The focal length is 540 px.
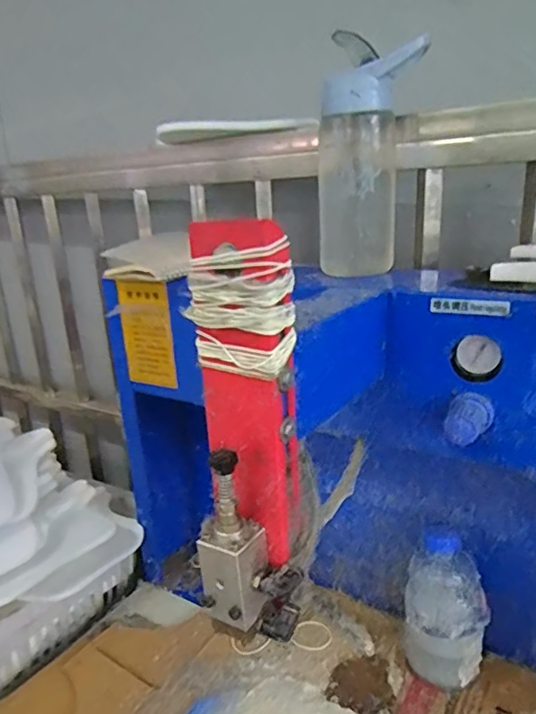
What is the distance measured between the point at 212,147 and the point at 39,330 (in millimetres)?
599

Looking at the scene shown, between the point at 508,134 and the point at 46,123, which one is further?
the point at 46,123

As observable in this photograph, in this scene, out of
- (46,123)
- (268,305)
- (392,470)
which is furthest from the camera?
(46,123)

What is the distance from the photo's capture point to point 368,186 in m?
0.514

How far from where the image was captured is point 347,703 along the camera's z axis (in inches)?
22.86

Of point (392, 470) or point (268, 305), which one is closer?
point (268, 305)

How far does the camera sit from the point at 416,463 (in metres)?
0.626

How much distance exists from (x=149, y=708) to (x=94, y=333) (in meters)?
0.654

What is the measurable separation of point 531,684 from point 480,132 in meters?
0.577

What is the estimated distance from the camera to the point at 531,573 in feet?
1.949

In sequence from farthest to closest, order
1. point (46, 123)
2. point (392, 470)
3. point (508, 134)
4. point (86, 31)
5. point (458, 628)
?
point (46, 123), point (86, 31), point (392, 470), point (458, 628), point (508, 134)

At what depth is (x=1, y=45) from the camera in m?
0.939

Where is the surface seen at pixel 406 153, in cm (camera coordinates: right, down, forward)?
(13.5, -19.8, 54.6)

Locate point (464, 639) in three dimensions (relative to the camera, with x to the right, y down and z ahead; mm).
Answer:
(210, 304, 574)

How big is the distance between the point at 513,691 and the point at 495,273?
45.8cm

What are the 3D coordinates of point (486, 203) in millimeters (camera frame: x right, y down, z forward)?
(257, -181, 660)

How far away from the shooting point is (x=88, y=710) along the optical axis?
57.9 cm

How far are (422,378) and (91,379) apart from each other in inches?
29.66

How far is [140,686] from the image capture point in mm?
605

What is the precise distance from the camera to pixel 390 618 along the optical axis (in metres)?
0.694

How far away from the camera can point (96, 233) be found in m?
0.834

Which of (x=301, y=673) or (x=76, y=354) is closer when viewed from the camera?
(x=301, y=673)

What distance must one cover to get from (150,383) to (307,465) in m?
0.329
